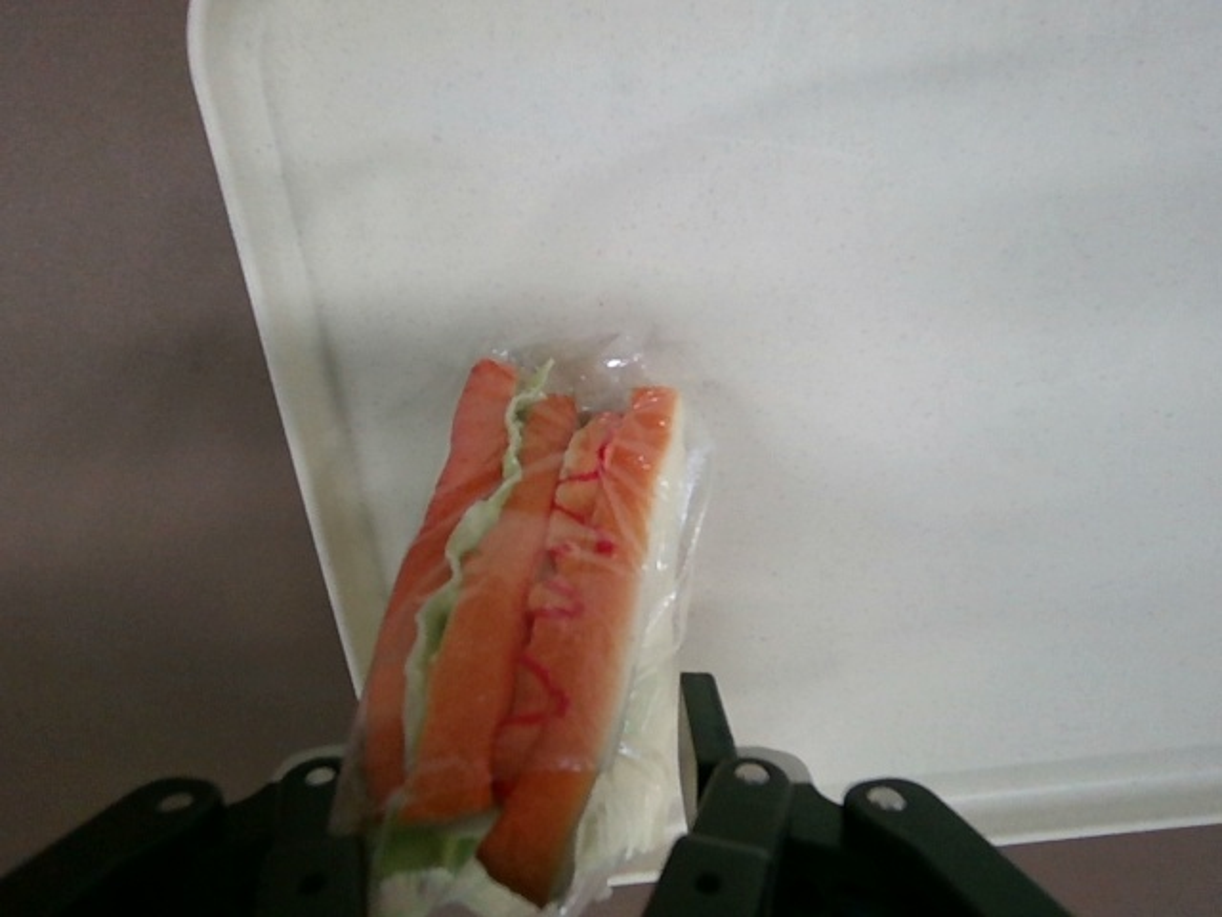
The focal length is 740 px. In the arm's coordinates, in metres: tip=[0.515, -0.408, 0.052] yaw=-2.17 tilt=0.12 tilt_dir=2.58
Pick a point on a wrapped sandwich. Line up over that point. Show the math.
Wrapped sandwich: at (535, 631)
Where the gripper would land: (571, 602)
Error right in the image ≈ -0.001 m
Error up in the image ≈ 0.034 m (as if seen from straight overhead; perspective puts the point's pixel below the landing spot)
Image right, in the arm's axes = (cos(yaw), sin(yaw)) = (cos(-2.17), sin(-2.17)) = (-0.564, -0.826)
Image up, in the arm's axes = (-sin(yaw), cos(yaw)) = (0.826, -0.564)
Move = error right × image right + error up × image up = -0.001 × (-0.564, -0.826) + 0.034 × (0.826, -0.564) = (0.029, -0.018) m
Goal = tip + move = (0.515, -0.408) + (0.029, -0.018) = (0.544, -0.426) m
Length of the move = √(0.029² + (-0.018)²) = 0.034 m
Lined up before moving (within 0.02 m)? 0.034 ≥ 0.02, so no
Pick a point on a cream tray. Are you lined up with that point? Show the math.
Cream tray: at (957, 289)
Where the gripper would land: (571, 602)
Error right in the image ≈ 0.100 m
Error up in the image ≈ 0.086 m
Image right, in the arm's axes = (cos(yaw), sin(yaw)) = (cos(-2.17), sin(-2.17)) = (-0.564, -0.826)
Image up, in the arm's axes = (-sin(yaw), cos(yaw)) = (0.826, -0.564)
Move = error right × image right + error up × image up = 0.100 × (-0.564, -0.826) + 0.086 × (0.826, -0.564) = (0.015, -0.131) m
Goal = tip + move = (0.515, -0.408) + (0.015, -0.131) = (0.530, -0.539) m
Length of the move = √(0.015² + (-0.131)²) = 0.132 m
Lined up (within 0.02 m)? 0.132 ≥ 0.02, so no
